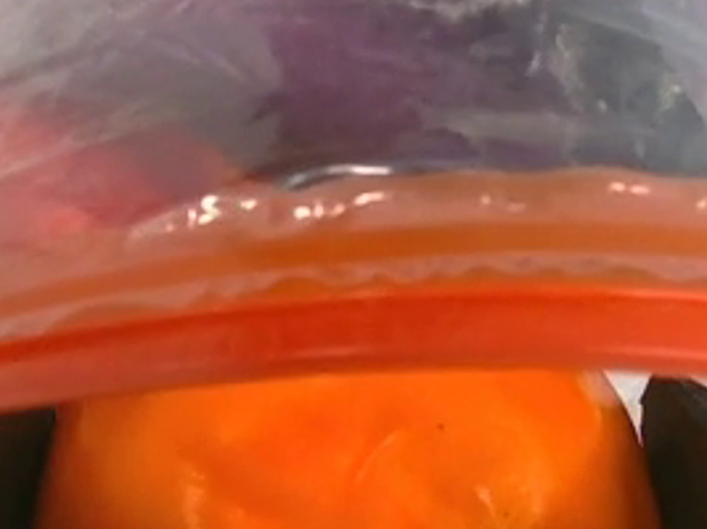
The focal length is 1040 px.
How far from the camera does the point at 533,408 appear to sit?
0.123 meters

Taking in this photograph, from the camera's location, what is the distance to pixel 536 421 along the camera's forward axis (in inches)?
4.81

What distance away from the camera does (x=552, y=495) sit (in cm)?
11.9

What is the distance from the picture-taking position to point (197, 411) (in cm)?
12.0

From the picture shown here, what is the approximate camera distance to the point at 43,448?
0.146 meters

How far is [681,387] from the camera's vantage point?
0.448ft

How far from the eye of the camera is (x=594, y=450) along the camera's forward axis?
4.90 inches

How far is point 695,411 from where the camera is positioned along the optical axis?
0.422 feet
